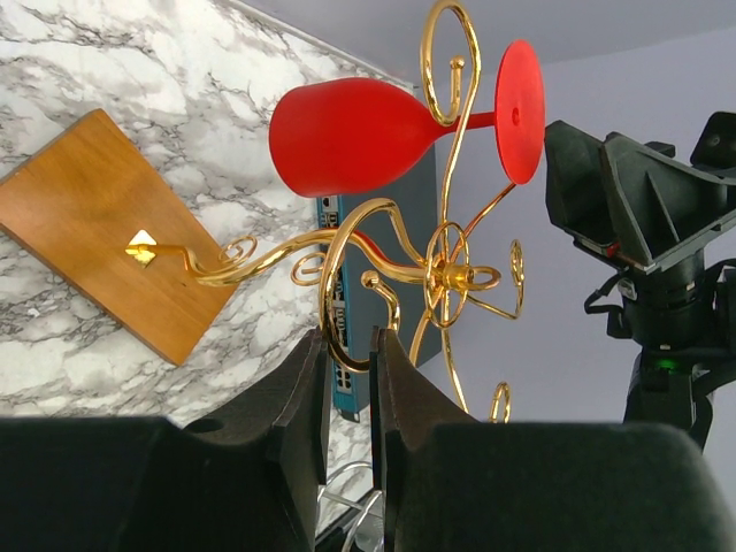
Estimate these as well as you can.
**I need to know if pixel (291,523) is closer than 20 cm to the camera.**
Yep.

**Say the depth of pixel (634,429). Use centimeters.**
3.4 cm.

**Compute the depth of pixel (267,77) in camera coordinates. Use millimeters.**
543 mm.

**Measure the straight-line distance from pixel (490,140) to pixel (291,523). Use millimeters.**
827 mm.

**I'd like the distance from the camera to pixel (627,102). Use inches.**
27.1 in.

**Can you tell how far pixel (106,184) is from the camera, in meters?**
0.377 m.

